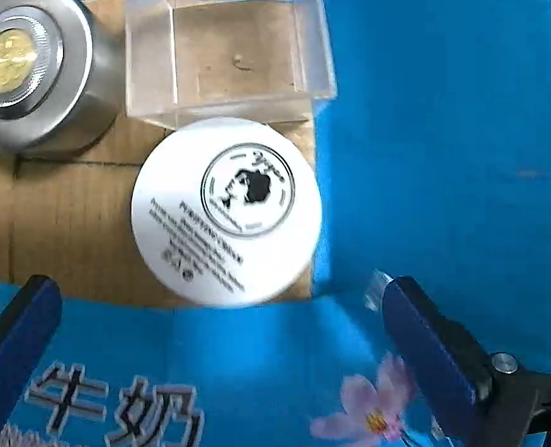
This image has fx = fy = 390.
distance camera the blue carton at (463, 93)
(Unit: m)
roughly 0.101 metres
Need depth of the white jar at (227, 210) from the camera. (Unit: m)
roughly 0.149 metres
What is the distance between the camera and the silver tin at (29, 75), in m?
roughly 0.119 metres
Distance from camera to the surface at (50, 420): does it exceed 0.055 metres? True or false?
true
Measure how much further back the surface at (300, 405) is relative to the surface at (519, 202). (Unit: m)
roughly 0.053 metres
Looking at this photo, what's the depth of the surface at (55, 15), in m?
roughly 0.120 metres
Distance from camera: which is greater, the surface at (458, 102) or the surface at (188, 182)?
the surface at (188, 182)
